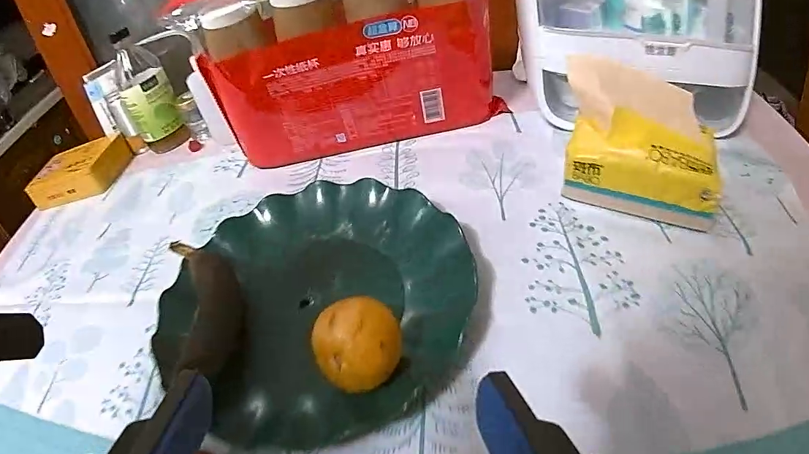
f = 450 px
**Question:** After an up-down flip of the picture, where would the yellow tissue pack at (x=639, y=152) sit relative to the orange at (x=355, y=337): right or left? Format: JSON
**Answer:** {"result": "right"}

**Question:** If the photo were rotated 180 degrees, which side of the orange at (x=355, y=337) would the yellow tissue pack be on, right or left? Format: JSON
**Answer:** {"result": "left"}

